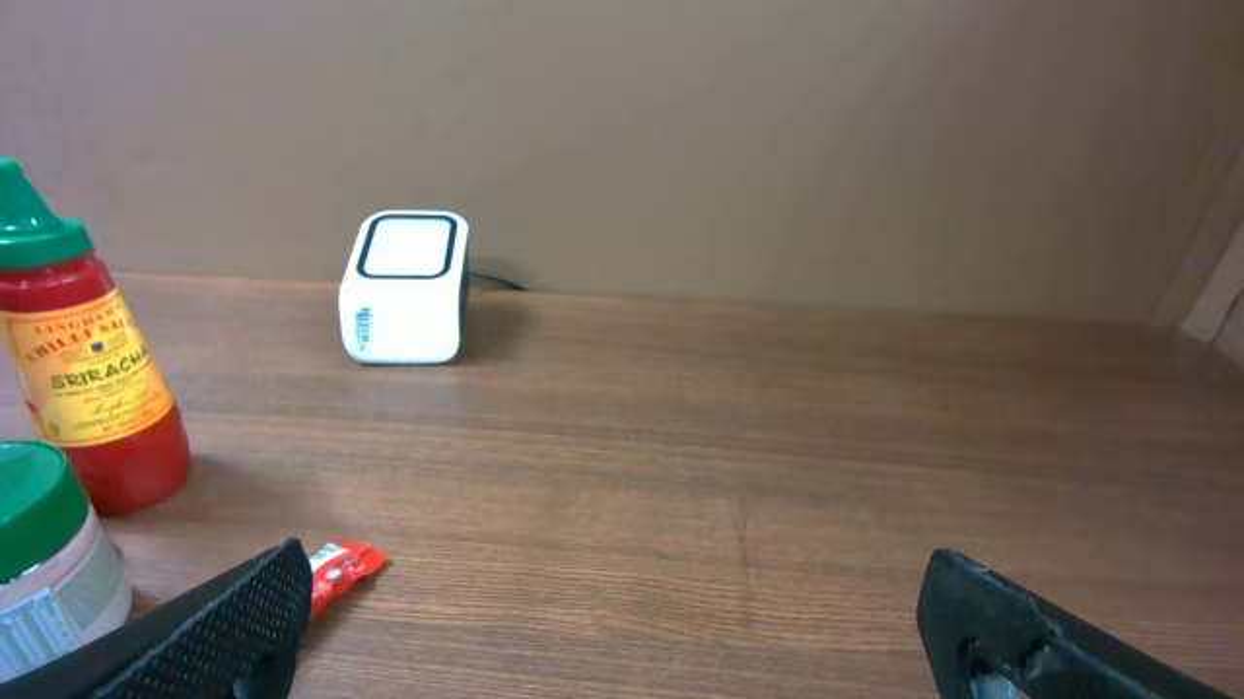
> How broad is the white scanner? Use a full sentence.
Width-wise, the white scanner comes in at 9.2 centimetres.
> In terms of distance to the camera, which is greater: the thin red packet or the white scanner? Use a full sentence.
Of the thin red packet and the white scanner, the camera is farther from the white scanner.
